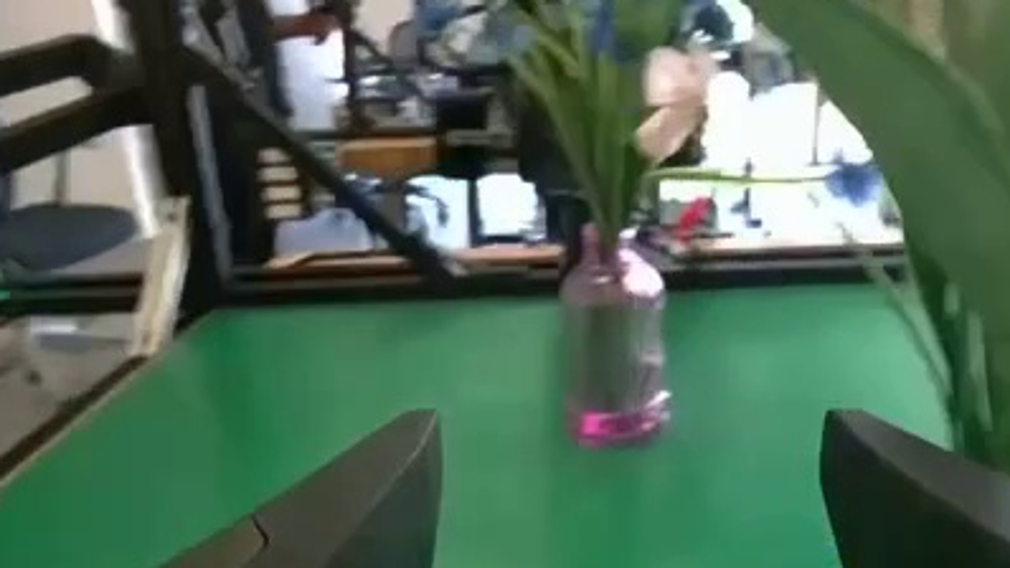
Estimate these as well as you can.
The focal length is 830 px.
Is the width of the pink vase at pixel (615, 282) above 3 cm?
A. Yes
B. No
A.
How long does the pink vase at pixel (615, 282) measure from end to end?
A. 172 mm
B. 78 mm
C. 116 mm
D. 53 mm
C.
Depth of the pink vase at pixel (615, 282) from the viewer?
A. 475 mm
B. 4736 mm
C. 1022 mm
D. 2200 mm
A.
